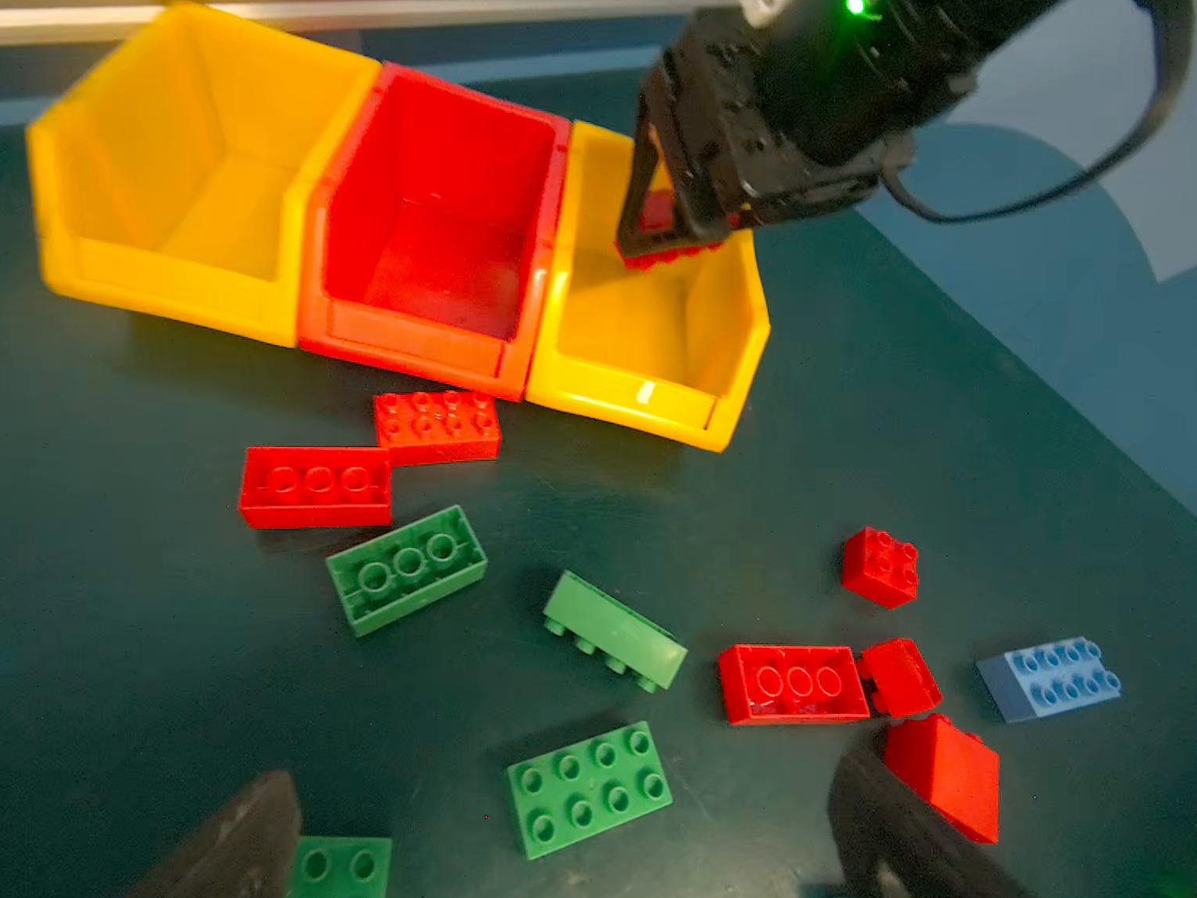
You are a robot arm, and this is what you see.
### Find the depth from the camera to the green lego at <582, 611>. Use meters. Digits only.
0.240

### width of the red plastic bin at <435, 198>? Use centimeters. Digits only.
11.6

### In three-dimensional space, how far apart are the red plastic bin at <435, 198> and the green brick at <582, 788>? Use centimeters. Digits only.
35.9

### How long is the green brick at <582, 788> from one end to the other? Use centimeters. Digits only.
6.4

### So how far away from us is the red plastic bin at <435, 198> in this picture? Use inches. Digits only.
14.9

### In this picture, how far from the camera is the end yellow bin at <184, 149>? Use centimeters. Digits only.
30.5

